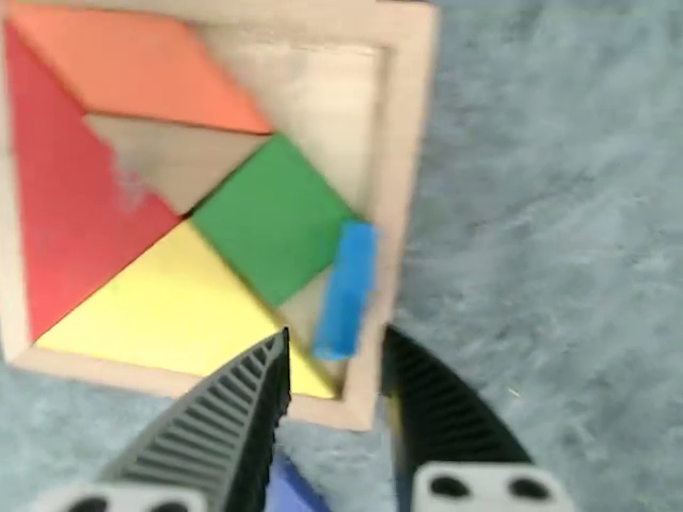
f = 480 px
| depth order the orange parallelogram seen at (x=128, y=64) vs the yellow triangle seen at (x=170, y=308) - farther | The yellow triangle |
| the green square seen at (x=271, y=220) depth | 138 mm |
| the green square seen at (x=271, y=220) width estimate | 38 mm |
| the red triangle seen at (x=59, y=203) observed depth | 146 mm |
